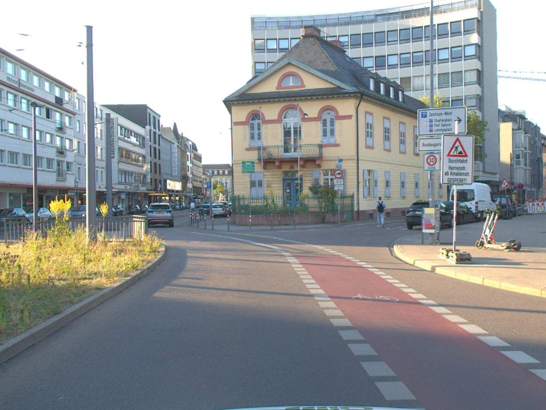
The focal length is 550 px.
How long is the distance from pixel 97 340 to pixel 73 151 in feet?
234

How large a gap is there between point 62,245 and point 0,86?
145 feet

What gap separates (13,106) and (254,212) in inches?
1370

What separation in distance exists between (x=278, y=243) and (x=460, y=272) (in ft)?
36.0

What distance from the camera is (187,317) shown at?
793cm

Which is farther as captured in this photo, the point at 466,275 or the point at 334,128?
the point at 334,128

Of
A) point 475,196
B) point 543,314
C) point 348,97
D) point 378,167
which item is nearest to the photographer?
point 543,314

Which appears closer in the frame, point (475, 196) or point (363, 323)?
point (363, 323)

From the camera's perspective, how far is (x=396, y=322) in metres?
7.48

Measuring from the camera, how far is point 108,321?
301 inches

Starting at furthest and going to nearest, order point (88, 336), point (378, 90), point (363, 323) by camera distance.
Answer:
point (378, 90) > point (363, 323) > point (88, 336)

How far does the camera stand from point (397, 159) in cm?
4673

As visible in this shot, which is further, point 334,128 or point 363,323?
point 334,128

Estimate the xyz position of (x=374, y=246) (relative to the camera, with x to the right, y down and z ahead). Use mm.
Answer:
(3871, 1491, 20749)

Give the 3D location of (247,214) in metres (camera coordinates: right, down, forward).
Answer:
(-1.62, 0.56, 35.31)

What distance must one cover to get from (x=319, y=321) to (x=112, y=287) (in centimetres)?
425

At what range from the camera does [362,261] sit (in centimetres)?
1600

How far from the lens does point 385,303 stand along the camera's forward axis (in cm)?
914

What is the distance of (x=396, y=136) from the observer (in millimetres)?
46394

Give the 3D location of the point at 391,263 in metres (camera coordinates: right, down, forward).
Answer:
(3.35, 1.57, 15.39)

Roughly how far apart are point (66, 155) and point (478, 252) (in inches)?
2476

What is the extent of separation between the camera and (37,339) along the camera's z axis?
6.21 metres

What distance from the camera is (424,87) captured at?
7524cm
